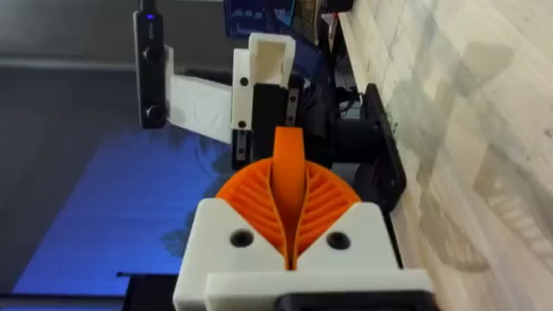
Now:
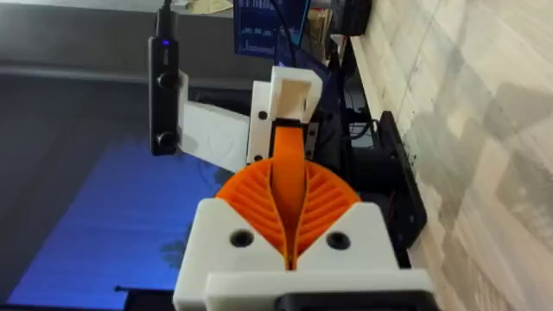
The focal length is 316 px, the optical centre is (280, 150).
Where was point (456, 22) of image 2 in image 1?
out of view
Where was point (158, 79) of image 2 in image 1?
[144, 53]
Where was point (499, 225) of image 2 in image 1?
[466, 176]
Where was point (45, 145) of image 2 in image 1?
[41, 136]
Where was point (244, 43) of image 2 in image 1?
[235, 26]
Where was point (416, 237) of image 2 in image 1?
[397, 200]
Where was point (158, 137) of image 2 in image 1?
[147, 110]
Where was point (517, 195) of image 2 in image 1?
[480, 146]
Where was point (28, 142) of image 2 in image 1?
[24, 134]
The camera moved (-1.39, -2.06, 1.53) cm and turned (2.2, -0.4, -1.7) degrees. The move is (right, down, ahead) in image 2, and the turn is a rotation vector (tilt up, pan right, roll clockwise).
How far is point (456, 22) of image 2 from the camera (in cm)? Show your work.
Same point in image 1: out of view, so can't triangulate
Estimated depth ≈ 30.4 cm
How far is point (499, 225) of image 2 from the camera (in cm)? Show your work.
Same point in image 1: (466, 176)
Lens distortion: small
Corrected for the turn = (466, 176) rotated by (-2.2, 0.4, 1.7) degrees = (469, 194)
Shift in y = 194 - 225 = -31 px
Pixels from centre = 194 - 150 = 44 px
Depth = (focal length × move down - pixels from centre × move ahead) / shift = (316 × (-2.06) - 44 × 1.53) / (-31) = (-650.96 - 67.32) / (-31) = -718.28 / (-31) = 23.2 cm
